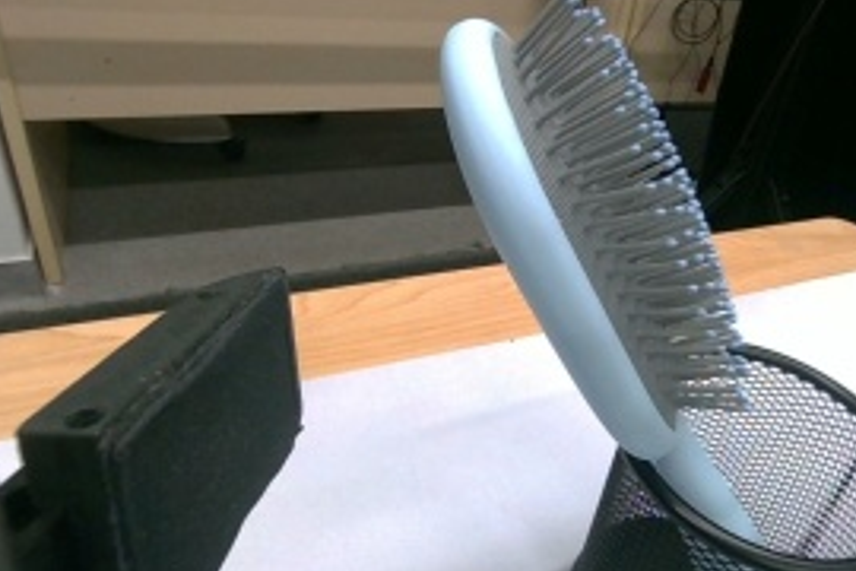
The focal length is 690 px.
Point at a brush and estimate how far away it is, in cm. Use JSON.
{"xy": [578, 185], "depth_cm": 14.0}
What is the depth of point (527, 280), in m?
0.140
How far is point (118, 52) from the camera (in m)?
1.125
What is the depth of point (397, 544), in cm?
25.8
